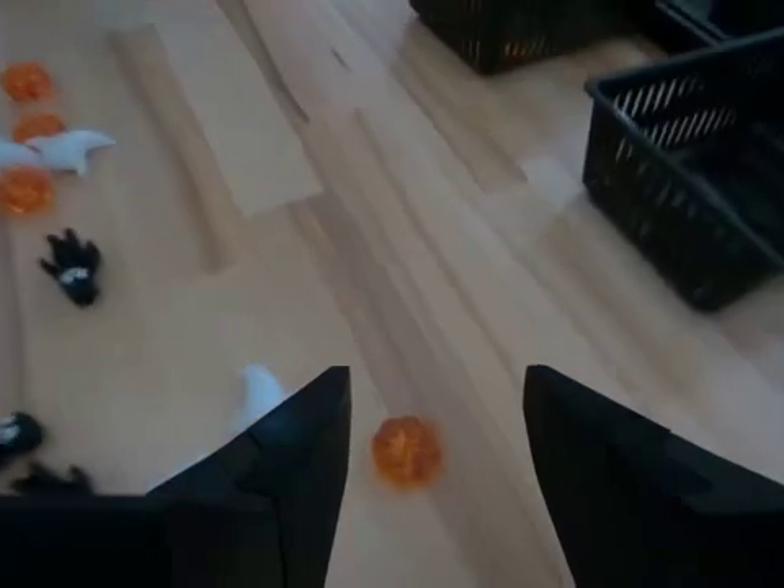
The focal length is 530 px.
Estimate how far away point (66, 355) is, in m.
0.195
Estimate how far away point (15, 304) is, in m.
0.206
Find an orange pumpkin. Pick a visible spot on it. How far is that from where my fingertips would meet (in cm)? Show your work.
Where the fingertips would meet: at (438, 386), depth ≈ 10.9 cm
Orange pumpkin: at (407, 453), depth ≈ 17.9 cm
Ahead = object depth − fingertip depth = 17.9 − 10.9 = 7.0 cm
Right of the fingertips ≈ -0.3 cm
Down from the fingertips ≈ 3.4 cm
Total distance = √(ahead² + right² + down²) = √(7.0² + (-0.3)² + 3.4²) = 7.8 cm
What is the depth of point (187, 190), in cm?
24.6
